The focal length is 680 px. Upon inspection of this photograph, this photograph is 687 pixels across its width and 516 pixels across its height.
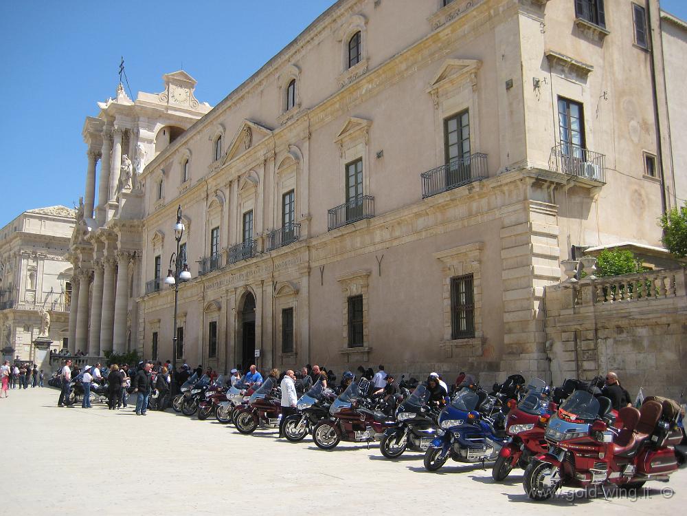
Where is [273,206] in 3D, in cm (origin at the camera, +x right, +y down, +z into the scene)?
(-279, -205, 2708)

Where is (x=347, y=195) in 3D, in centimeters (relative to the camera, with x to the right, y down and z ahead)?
(13, -207, 2275)

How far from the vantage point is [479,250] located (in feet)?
55.7

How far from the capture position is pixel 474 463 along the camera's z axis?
1021 centimetres

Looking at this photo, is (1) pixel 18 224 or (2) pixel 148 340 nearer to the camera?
(2) pixel 148 340

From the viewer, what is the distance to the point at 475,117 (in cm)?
1764

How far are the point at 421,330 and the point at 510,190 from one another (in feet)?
15.4

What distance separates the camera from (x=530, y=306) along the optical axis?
15.4m

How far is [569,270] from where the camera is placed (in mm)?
15438

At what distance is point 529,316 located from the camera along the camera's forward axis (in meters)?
15.4

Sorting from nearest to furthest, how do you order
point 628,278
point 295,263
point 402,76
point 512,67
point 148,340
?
point 628,278
point 512,67
point 402,76
point 295,263
point 148,340

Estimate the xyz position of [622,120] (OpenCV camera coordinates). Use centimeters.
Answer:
(760, -375, 1861)

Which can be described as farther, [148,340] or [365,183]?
[148,340]

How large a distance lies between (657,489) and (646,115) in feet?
45.4

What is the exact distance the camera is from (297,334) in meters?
24.5

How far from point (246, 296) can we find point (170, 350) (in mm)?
9315

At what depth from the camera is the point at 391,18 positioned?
2131 centimetres

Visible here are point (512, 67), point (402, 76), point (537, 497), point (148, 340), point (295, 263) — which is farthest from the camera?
point (148, 340)

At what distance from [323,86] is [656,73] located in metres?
10.9

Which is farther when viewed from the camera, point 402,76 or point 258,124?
point 258,124

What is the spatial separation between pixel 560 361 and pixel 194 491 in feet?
31.5

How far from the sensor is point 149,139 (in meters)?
48.7

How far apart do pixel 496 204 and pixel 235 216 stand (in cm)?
1576
